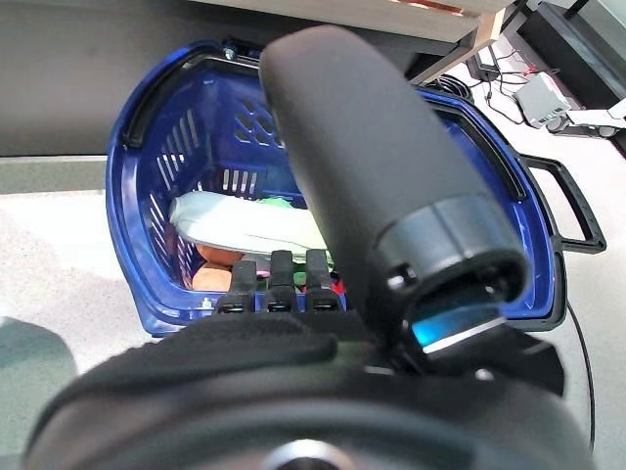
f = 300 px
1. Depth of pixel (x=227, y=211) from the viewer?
Roughly 34.6 centimeters.
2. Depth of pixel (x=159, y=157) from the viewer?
Roughly 29.8 centimeters.
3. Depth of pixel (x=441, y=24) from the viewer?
Roughly 38.0 centimeters.
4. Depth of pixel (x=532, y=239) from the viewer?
Roughly 34.4 centimeters.
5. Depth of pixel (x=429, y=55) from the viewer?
Roughly 47.0 centimeters.
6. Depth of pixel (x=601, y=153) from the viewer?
Roughly 113.5 centimeters.
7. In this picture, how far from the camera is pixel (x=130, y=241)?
Roughly 21.5 centimeters.
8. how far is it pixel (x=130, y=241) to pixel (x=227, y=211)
Roughly 13.8 centimeters.
